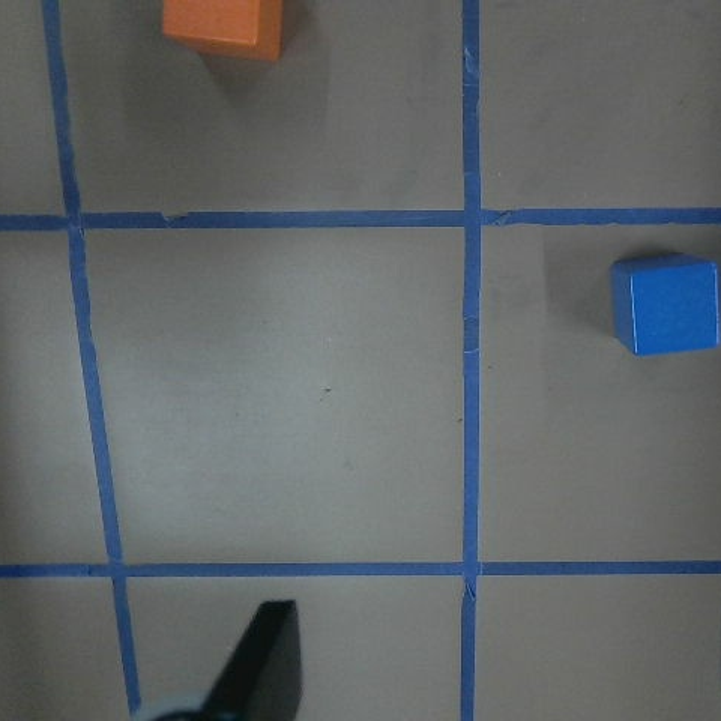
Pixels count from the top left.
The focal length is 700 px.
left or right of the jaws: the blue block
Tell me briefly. Easy: right.
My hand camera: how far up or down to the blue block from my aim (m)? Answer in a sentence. Nudge it 0.072 m up.
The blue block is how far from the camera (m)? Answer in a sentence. It's roughly 0.389 m from the lens.
